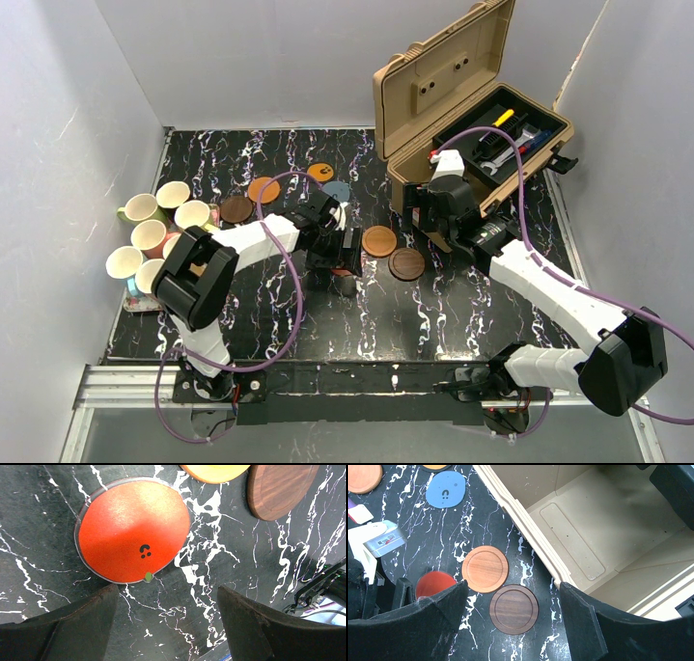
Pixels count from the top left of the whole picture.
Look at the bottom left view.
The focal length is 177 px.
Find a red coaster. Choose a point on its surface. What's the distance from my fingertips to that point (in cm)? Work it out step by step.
Where the fingertips would meet: at (167, 585), depth ~ 14.9 cm
Red coaster: at (132, 530), depth ~ 12.7 cm
Ahead = object depth - fingertip depth = 12.7 - 14.9 = -2.2 cm
Right of the fingertips ~ -2.4 cm
Down from the fingertips ~ -4.2 cm
Distance = sqrt(ahead**2 + right**2 + down**2) = sqrt((-2.2)**2 + (-2.4)**2 + (-4.2)**2) = 5.3 cm
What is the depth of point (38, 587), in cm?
12.2
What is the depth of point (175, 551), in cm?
15.3
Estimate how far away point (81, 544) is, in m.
0.118
